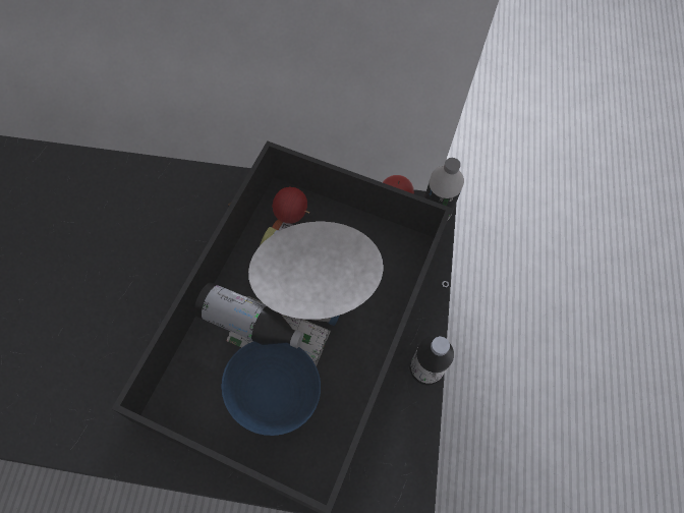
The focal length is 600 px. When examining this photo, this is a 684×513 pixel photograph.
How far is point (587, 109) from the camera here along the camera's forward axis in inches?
90.76

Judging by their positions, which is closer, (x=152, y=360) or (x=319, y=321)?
(x=152, y=360)

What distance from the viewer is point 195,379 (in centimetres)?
113.5

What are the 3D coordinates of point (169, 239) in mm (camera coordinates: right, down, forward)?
(-368, -36, 1264)

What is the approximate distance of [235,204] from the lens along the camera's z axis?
1.169 m

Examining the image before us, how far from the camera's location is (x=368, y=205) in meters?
1.275

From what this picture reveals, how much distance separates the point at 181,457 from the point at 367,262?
492 millimetres

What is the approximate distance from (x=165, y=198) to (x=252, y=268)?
33.3 centimetres

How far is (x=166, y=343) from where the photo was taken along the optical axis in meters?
1.092

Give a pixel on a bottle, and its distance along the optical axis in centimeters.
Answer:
[446,183], 118.0 centimeters

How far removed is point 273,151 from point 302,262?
259mm

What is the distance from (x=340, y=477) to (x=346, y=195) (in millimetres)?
578

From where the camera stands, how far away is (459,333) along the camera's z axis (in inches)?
75.08

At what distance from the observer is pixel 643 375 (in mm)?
1871

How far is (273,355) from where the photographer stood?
1109 millimetres

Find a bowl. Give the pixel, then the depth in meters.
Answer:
[271, 388], 1.096 meters

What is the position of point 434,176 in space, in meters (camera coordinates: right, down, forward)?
(0.181, -0.158, 1.197)

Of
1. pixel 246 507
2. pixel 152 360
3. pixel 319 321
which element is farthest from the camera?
pixel 246 507
